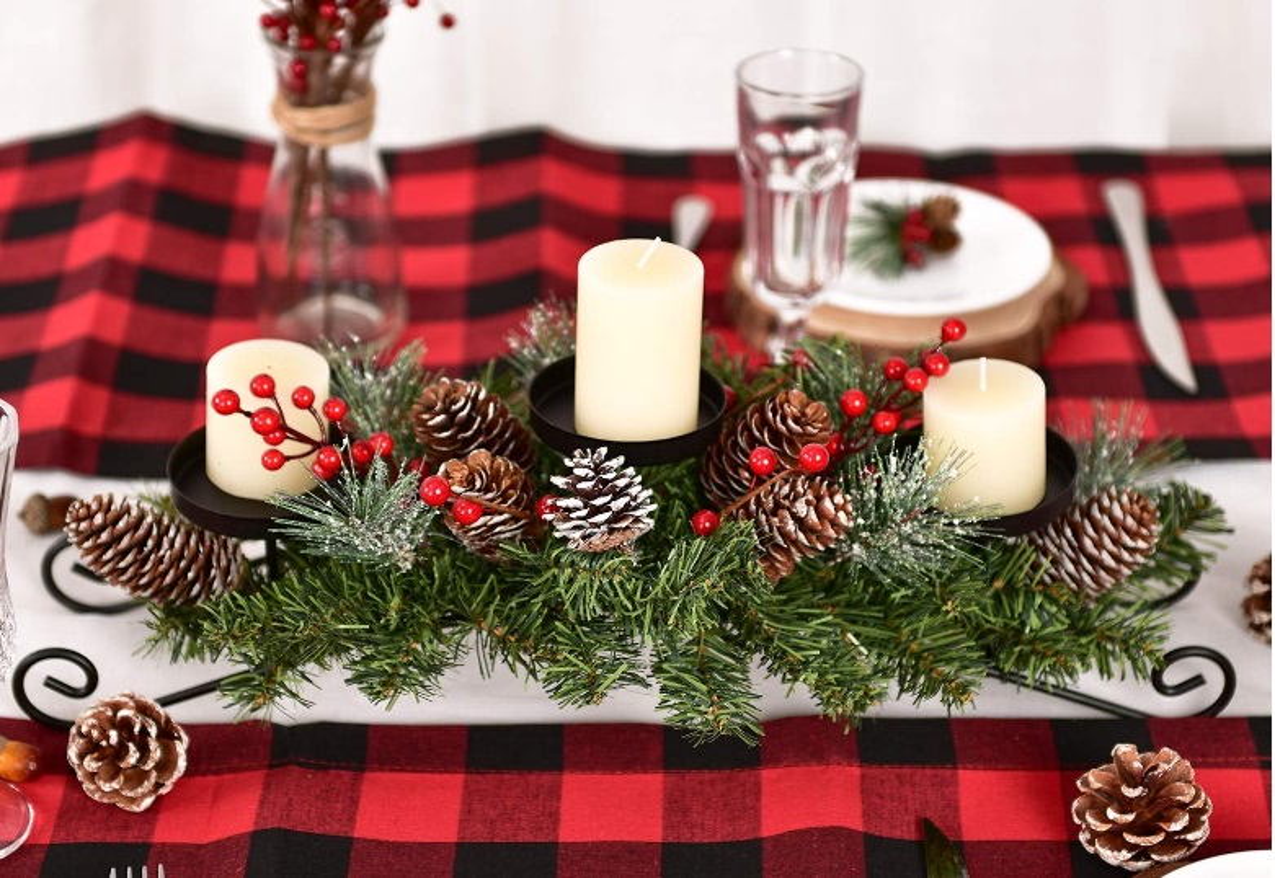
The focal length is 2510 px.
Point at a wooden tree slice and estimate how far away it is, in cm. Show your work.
Pixel: (900, 335)
Opposite edges: (733, 322), (1083, 312)
Span in the image = sqrt((1083 - 733)**2 + (322 - 312)**2) = 350 px
Actual span ~ 24.2 cm
Depth = focal length * actual span / span in the image = 2510 * 24.2 / 350 = 173.5 cm
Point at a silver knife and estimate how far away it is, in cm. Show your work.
Pixel: (1148, 286)
Opposite edges: (1114, 180), (1187, 392)
Span in the image = sqrt((1187 - 1114)**2 + (392 - 180)**2) = 224 px
Actual span ~ 16.3 cm
Depth = focal length * actual span / span in the image = 2510 * 16.3 / 224 = 182.6 cm
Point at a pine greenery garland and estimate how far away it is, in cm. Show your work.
Pixel: (689, 585)
Opposite edges: (151, 609), (1212, 552)
Span in the image = sqrt((1212 - 151)**2 + (609 - 552)**2) = 1063 px
Actual span ~ 58.3 cm
Depth = focal length * actual span / span in the image = 2510 * 58.3 / 1063 = 137.7 cm
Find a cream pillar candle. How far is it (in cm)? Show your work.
Pixel: (639, 341)
Opposite edges: (634, 441), (644, 240)
Span in the image = sqrt((644 - 634)**2 + (441 - 240)**2) = 201 px
Actual span ~ 10.7 cm
Depth = focal length * actual span / span in the image = 2510 * 10.7 / 201 = 133.6 cm
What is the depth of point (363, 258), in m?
1.802
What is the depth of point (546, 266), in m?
1.873
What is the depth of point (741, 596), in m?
1.368
